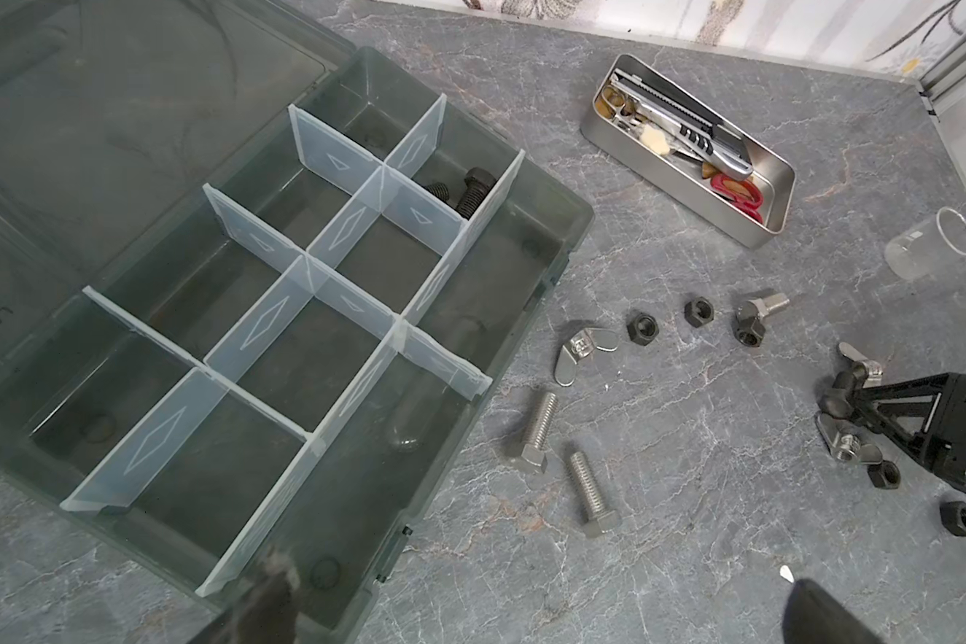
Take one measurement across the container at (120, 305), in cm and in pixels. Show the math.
True span ≈ 31.9 cm
Opposite edges: (13, 482), (299, 11)
Span in pixels = √((299 − 13)² + (482 − 11)²) = 551 px
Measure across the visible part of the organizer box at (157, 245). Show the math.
True span ≈ 31.8 cm
Opposite edges: (12, 481), (302, 12)
Span in pixels = √((302 − 12)² + (481 − 12)²) = 551 px
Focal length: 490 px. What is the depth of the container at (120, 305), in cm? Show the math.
Depth = focal length × true span / span in pixels = 490 × 31.9 / 551 = 28.4 cm
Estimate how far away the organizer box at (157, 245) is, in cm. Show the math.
Depth = focal length × true span / span in pixels = 490 × 31.8 / 551 = 28.3 cm
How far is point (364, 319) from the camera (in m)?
0.306
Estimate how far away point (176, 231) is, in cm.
27.5
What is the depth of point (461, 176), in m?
0.380
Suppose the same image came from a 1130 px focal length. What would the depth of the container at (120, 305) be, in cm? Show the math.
Depth = focal length × true span / span in pixels = 1130 × 31.9 / 551 = 65.4 cm
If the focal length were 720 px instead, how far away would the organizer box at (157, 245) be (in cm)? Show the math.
Depth = focal length × true span / span in pixels = 720 × 31.8 / 551 = 41.6 cm
